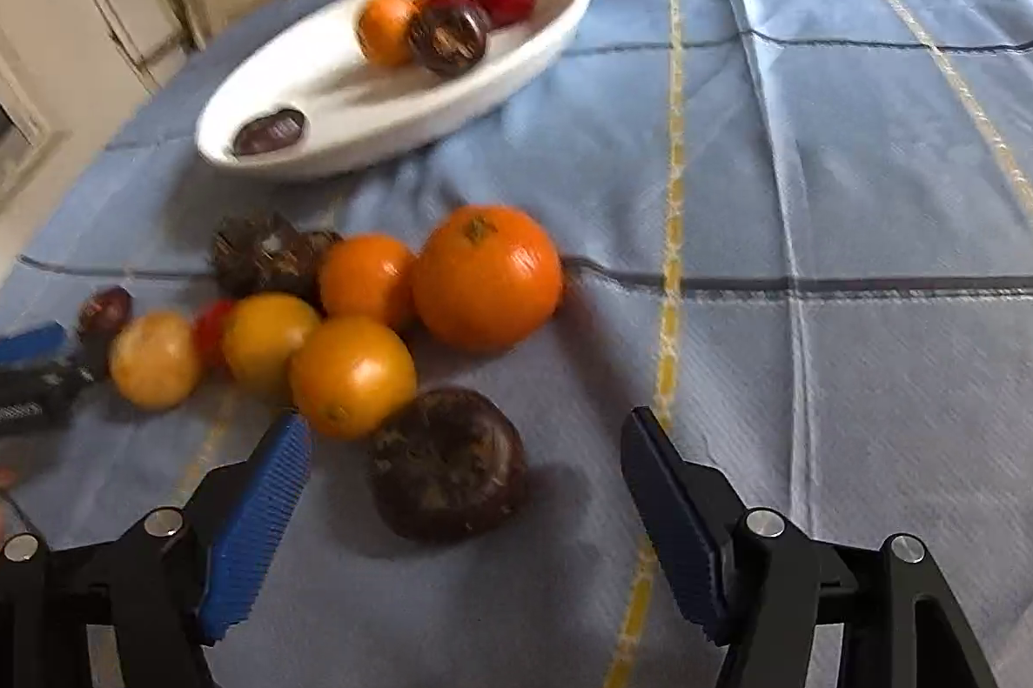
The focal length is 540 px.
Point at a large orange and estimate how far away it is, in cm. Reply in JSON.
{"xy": [486, 279], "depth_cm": 14.5}
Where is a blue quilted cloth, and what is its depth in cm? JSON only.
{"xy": [906, 303], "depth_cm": 12.3}
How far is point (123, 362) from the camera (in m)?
0.183
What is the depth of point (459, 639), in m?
0.111
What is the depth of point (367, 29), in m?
0.299
